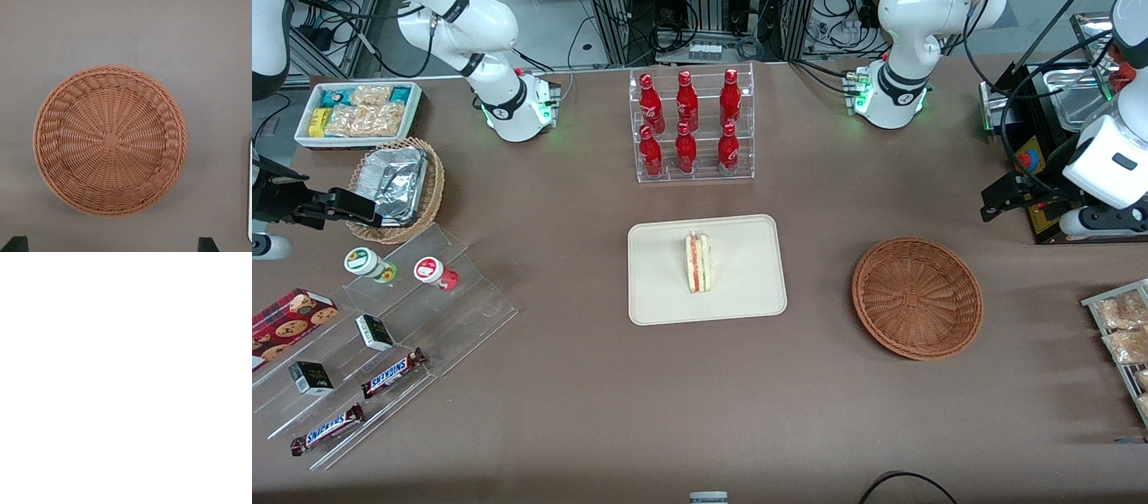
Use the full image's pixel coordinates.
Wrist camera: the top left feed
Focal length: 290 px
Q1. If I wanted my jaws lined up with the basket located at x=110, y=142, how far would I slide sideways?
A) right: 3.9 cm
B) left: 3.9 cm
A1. B

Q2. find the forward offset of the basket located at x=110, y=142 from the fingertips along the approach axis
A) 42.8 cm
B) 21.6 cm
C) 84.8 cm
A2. A

